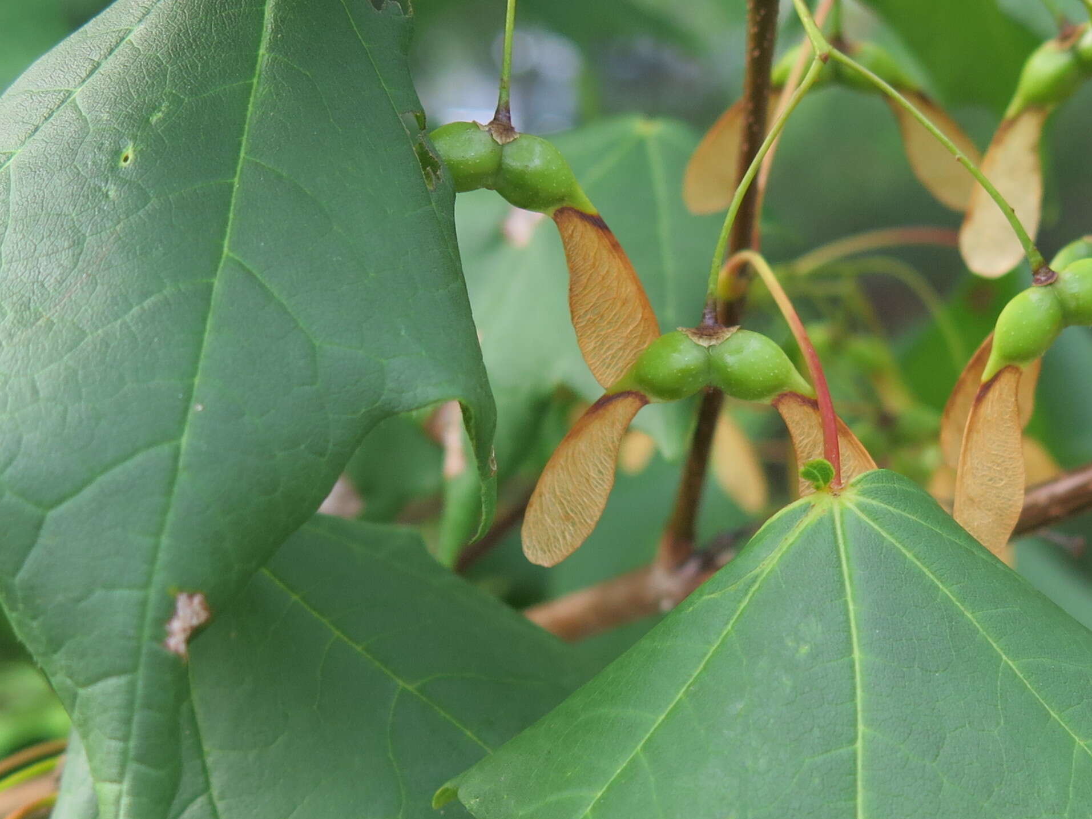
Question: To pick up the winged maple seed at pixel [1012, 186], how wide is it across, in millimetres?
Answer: about 8 millimetres

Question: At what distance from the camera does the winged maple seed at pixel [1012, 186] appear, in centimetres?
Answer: about 23.2 centimetres

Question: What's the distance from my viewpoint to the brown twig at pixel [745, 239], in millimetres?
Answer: about 230 millimetres

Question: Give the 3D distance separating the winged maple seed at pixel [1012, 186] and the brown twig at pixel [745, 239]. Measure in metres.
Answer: about 0.031 metres

